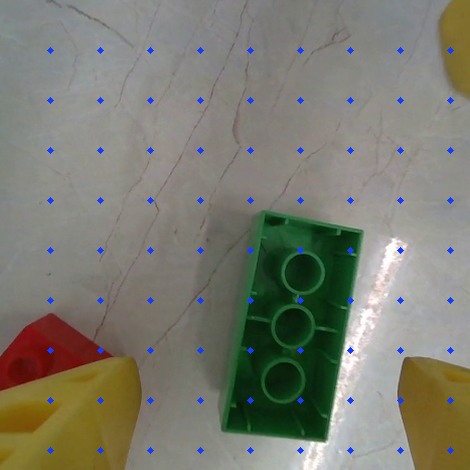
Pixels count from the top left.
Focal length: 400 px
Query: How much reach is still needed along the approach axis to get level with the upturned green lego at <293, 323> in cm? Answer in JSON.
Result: {"result_cm": 3.0}
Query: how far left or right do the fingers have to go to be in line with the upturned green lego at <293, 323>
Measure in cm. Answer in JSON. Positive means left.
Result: {"left_cm": -0.8}
